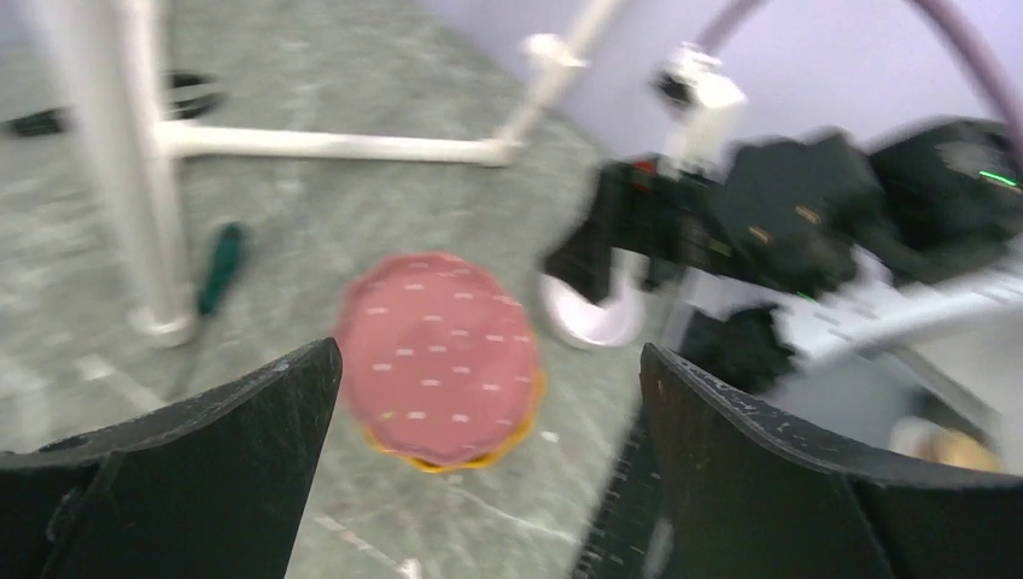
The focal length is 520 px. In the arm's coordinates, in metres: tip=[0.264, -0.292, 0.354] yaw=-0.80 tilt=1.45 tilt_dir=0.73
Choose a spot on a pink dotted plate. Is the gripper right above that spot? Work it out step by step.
Pink dotted plate: pixel (434, 334)
Going straight down, the gripper lands at: (342, 519)
Gap right in the picture ≈ 0.051 m
Gap up in the picture ≈ 0.158 m
Picture right, in the arm's axes = (cos(yaw), sin(yaw)) = (cos(-0.80), sin(-0.80)) = (0.697, -0.717)
Picture up, in the arm's axes = (-sin(yaw), cos(yaw)) = (0.717, 0.697)
Move = gap right · picture right + gap up · picture up = 0.051 · (0.697, -0.717) + 0.158 · (0.717, 0.697) = (0.149, 0.074) m
New position = tip + move = (0.264, -0.292) + (0.149, 0.074) = (0.413, -0.218) m
Length of the move = √(0.149² + 0.074²) = 0.166 m
Lined up (within 0.02 m)? 0.166 ≥ 0.02, so no
